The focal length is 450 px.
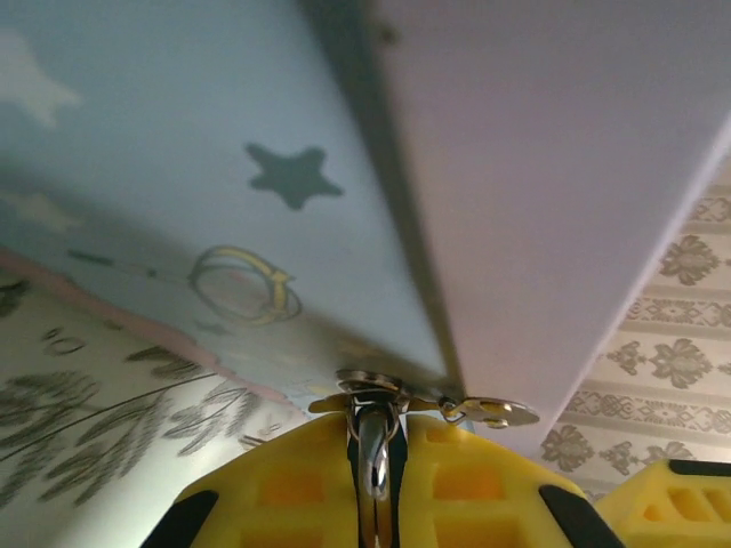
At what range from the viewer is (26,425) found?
0.070m

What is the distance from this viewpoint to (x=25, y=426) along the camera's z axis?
0.228 feet

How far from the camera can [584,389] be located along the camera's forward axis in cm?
63.5

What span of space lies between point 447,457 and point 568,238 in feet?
0.140

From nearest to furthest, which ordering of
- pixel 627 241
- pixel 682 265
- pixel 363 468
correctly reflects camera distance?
pixel 627 241 < pixel 363 468 < pixel 682 265

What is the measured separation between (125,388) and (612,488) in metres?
0.716

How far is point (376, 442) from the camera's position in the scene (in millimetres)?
71

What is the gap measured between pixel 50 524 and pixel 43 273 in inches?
1.72

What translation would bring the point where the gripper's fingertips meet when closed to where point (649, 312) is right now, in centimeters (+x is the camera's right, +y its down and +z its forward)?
(38.7, 1.8, 52.0)

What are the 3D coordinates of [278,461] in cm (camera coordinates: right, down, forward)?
(-1.5, 3.1, 7.2)

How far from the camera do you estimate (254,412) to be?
13.3cm

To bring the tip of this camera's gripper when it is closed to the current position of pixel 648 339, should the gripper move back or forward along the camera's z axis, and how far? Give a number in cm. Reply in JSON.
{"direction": "forward", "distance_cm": 51.9}

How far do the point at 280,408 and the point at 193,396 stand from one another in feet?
0.147

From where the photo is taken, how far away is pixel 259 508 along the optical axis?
0.198 ft

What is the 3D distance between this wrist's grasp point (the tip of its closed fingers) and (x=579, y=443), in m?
0.653

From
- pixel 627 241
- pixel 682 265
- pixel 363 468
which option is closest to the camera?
pixel 627 241

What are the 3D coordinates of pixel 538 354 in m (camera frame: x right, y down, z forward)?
(0.027, 0.013, 0.070)

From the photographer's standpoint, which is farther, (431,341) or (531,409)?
(531,409)

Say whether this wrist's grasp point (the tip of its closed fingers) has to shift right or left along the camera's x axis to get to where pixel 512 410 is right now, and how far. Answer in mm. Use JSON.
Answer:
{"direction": "right", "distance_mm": 26}

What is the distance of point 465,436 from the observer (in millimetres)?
79

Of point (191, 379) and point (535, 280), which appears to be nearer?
point (535, 280)

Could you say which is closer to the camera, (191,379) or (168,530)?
(168,530)

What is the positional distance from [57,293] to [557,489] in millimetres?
83

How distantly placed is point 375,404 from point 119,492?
55 millimetres

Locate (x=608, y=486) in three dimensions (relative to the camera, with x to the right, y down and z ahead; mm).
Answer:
(336, 299, 620)

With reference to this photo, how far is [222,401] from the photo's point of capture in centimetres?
11.7

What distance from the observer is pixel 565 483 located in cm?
6.5
